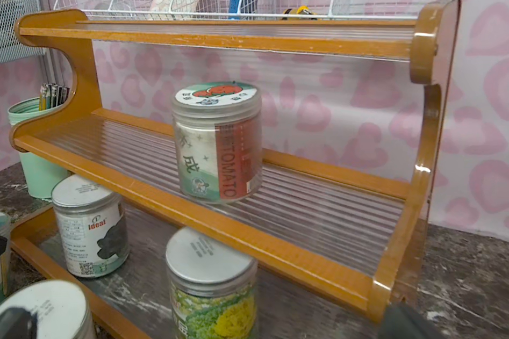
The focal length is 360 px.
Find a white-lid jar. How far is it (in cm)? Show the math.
Location: (218, 128)
Edges: (175, 142), (261, 141)
Size in the image = sqrt((261 - 175)^2 + (142 - 141)^2) = 86 px
Actual size: about 7.8 cm
Distance = focal length * actual size / size in the image = 360 * 7.8 / 86 = 32.7 cm
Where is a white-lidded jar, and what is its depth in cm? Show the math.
Location: (211, 272)
Edges: (171, 301), (255, 300)
Size in the image = sqrt((255 - 171)^2 + (301 - 300)^2) = 84 px
Actual size: about 7.5 cm
Distance = focal length * actual size / size in the image = 360 * 7.5 / 84 = 32.1 cm
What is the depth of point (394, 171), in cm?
57.2
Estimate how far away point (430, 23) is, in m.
0.19
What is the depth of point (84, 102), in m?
0.58
